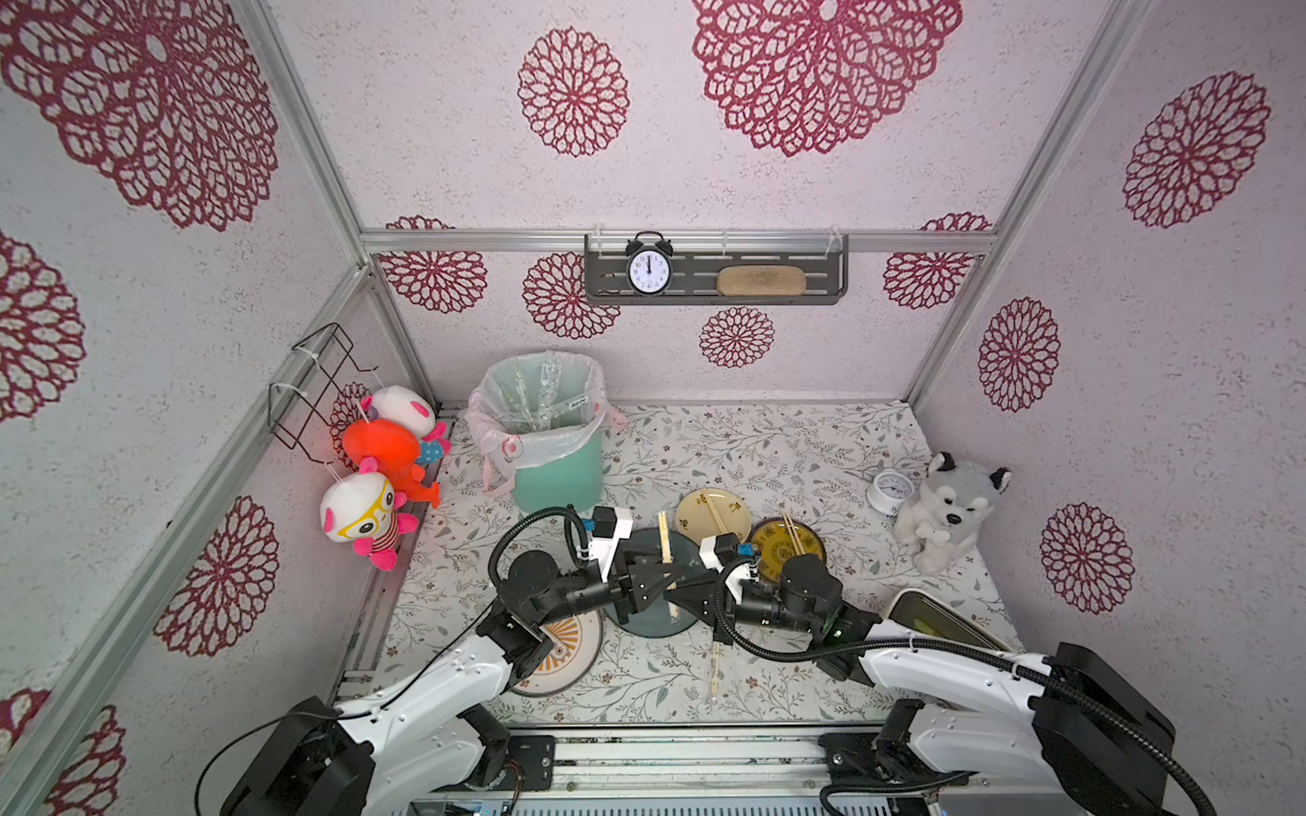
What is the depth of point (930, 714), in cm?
64.8
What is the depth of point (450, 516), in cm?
104.3
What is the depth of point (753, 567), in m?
0.65
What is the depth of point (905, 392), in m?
1.26
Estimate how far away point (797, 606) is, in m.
0.62
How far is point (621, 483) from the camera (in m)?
1.09
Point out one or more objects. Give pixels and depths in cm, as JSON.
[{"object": "grey husky plush toy", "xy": [939, 524], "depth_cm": 86.3}, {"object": "pink white plush toy", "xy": [396, 404], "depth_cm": 95.4}, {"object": "red plush toy", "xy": [392, 445], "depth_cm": 91.0}, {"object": "white plush with yellow glasses", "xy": [363, 510], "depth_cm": 80.2}, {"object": "small white alarm clock", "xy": [890, 488], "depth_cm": 103.6}]
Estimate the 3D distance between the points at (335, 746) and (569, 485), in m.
0.47
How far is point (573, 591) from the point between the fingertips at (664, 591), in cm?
13.5
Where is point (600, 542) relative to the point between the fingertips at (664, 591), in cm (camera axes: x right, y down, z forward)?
-8.3, -8.1, -7.8
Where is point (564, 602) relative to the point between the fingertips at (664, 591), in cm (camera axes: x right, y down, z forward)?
-12.9, -0.4, -6.5
